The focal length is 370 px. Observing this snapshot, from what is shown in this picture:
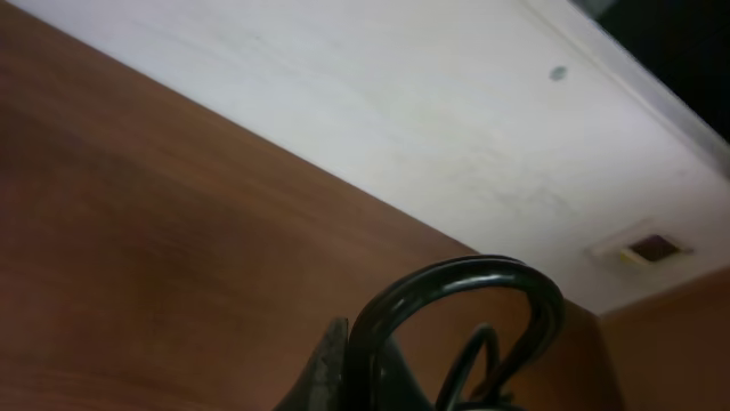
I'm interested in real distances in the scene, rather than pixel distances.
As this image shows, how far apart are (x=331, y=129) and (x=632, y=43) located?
0.428 metres

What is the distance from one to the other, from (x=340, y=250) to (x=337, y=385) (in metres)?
0.498

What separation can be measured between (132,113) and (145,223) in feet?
0.557

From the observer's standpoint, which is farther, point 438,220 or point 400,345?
point 438,220

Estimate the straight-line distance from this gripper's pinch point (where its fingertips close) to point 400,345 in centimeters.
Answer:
46.0

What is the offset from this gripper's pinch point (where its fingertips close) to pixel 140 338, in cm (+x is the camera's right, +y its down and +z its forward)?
(-21.9, 9.6, 26.4)

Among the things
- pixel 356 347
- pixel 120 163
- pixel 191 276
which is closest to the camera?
pixel 356 347

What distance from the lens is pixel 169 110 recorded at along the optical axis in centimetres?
52.8

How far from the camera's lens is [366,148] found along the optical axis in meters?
0.593

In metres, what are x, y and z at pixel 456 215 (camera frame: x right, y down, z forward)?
(0.167, 0.017, 0.681)

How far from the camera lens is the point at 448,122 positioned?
54.2 cm

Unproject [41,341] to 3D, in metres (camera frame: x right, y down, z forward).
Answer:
(-0.281, 0.118, 0.318)

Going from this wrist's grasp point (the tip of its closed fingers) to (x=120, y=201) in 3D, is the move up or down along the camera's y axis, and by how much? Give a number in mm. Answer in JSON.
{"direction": "up", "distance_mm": 39}

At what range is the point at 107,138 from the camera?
45.2cm

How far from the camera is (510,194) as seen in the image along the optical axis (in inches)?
24.87

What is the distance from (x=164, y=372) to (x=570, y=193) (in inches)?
24.52

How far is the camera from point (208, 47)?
1.631 feet

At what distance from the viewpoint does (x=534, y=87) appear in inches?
19.24

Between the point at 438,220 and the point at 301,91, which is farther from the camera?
the point at 438,220

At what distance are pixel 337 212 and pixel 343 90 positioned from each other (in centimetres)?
18.9

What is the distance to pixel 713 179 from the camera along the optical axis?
561 mm

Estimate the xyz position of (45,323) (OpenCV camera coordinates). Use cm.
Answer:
(-28.5, 10.4, 32.6)

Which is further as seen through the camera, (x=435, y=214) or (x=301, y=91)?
(x=435, y=214)

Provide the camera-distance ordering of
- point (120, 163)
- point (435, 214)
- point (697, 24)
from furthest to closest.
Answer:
point (435, 214), point (697, 24), point (120, 163)

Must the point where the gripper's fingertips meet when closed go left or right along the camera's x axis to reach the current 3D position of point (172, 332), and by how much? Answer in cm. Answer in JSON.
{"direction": "left", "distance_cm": 19.6}

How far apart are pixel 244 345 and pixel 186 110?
0.350 m

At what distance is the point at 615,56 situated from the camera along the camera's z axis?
0.464 metres
